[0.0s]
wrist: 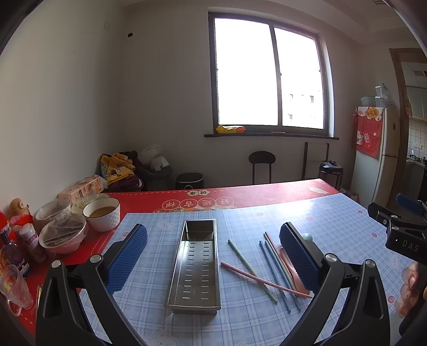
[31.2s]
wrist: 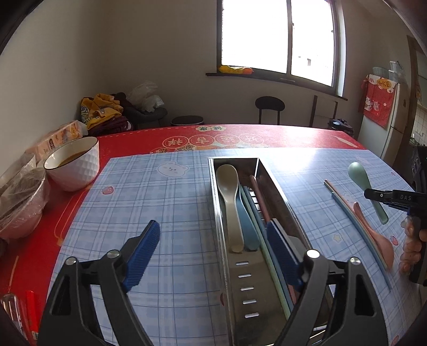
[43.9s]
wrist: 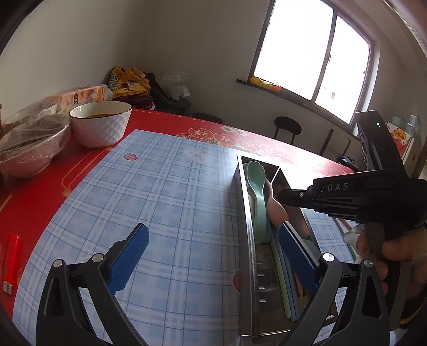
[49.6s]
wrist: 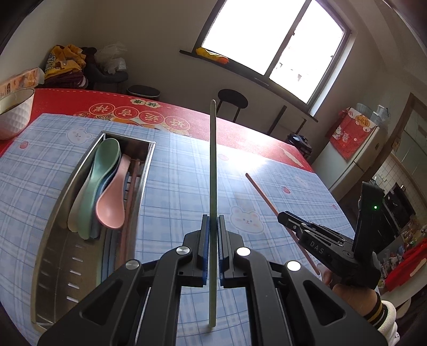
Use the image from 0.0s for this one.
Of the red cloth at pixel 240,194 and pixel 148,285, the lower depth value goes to pixel 148,285.
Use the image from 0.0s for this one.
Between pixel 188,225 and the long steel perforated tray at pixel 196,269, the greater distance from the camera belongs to pixel 188,225.
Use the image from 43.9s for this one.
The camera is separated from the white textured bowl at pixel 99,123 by 9.1 in.
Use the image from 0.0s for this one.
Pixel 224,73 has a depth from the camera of 53.3 in.
